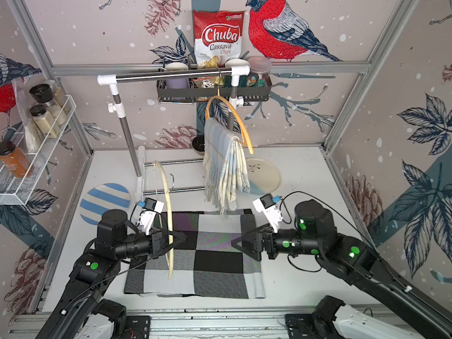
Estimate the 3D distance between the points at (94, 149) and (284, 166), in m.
0.927
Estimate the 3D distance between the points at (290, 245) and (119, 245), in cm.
39.6
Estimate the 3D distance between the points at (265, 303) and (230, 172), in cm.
43.0
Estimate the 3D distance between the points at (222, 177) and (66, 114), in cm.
59.7
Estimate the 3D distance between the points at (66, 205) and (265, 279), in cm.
85.5
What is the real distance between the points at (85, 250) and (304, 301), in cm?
68.4
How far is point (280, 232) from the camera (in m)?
0.595
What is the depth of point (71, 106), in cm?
93.8
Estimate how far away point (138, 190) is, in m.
1.029
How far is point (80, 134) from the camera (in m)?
1.175
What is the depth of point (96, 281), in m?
0.507
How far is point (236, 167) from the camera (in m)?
0.769
